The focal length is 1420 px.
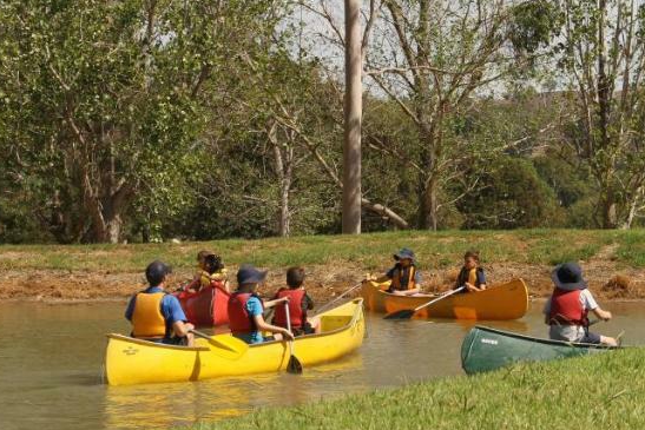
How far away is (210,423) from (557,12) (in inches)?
1135

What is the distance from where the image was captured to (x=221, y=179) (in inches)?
2239

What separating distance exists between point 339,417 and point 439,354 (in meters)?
9.87

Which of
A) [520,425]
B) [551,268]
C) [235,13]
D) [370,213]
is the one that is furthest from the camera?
[370,213]

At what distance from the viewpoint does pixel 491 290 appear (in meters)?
25.5

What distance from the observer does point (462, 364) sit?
16068 mm

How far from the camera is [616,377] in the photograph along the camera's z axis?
12.1 meters

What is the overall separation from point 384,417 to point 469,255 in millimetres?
15656

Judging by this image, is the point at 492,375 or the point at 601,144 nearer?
the point at 492,375

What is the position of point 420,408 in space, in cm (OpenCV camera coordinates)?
(77, 152, 1123)

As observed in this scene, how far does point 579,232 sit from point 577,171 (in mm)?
7980

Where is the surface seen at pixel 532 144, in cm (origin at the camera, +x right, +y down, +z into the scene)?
(620, -209, 4167)

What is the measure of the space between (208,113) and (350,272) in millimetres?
9066

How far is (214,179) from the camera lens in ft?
186

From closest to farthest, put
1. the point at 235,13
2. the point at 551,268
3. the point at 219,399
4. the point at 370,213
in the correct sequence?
1. the point at 219,399
2. the point at 551,268
3. the point at 235,13
4. the point at 370,213

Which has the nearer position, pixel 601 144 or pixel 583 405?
pixel 583 405

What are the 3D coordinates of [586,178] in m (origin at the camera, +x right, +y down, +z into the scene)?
(7.75, -1.07, 41.38)

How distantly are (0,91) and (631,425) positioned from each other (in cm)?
2817

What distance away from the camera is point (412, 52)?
136ft

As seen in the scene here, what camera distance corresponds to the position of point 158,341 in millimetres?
18610

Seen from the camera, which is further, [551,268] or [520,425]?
[551,268]

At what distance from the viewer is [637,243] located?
30522 millimetres

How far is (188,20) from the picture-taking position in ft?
121
